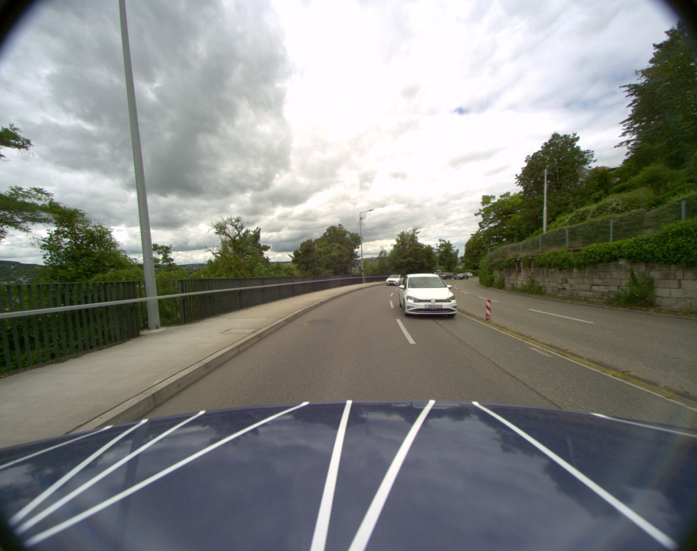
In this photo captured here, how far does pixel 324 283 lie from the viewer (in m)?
22.2

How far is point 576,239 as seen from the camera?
13212mm

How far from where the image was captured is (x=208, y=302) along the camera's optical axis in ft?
26.8

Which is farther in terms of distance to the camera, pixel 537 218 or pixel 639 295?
pixel 537 218

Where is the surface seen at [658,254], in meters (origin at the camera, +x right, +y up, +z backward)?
(10.58, 0.80, -8.37)

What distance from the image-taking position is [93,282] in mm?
6774

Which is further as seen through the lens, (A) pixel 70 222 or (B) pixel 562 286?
(B) pixel 562 286

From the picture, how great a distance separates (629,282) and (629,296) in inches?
22.7

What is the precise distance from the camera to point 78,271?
743 centimetres

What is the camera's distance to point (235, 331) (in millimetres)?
6584

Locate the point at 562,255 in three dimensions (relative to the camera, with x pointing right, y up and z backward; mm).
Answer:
(11294, 1224, -12976)

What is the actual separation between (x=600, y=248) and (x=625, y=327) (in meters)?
4.91

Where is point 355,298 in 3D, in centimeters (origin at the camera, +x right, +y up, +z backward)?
(43, -142, -1750)

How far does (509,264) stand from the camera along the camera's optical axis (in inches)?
774

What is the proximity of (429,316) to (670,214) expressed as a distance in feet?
29.6

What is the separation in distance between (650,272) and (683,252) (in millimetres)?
1447

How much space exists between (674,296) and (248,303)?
15606mm

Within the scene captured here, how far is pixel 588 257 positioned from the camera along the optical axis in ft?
36.7

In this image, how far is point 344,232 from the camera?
37828 millimetres

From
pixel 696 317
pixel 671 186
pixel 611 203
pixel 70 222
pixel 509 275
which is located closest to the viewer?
pixel 70 222

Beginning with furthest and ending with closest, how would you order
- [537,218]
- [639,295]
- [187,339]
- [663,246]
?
[537,218]
[639,295]
[663,246]
[187,339]

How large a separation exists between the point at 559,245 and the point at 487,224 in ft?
88.7

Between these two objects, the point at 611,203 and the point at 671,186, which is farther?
the point at 671,186
